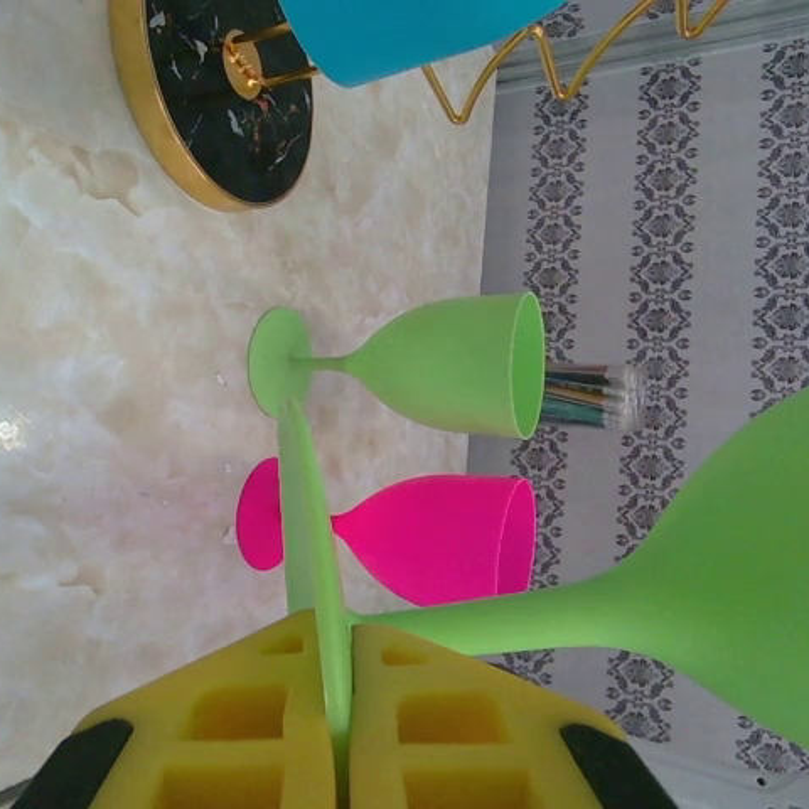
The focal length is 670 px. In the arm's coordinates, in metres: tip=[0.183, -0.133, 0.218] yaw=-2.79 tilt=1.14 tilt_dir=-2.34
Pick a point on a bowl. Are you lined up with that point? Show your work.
Bowl: at (791, 557)
Where the gripper would land if it went straight down: left of the image
Offset right in the image ~ 0.035 m
Offset up in the image ~ 0.013 m
Image right, in the arm's axes = (cos(yaw), sin(yaw)) = (cos(-2.79), sin(-2.79)) = (-0.939, -0.344)
Image up, in the arm's axes = (-sin(yaw), cos(yaw)) = (0.344, -0.939)
Move = offset right * image right + offset up * image up = 0.035 * (-0.939, -0.344) + 0.013 * (0.344, -0.939) = (-0.028, -0.024) m
Goal = tip + move = (0.183, -0.133) + (-0.028, -0.024) = (0.155, -0.157) m
Length of the move = sqrt((-0.028)**2 + (-0.024)**2) = 0.037 m
Lined up (within 0.02 m)? 0.037 >= 0.02, so no
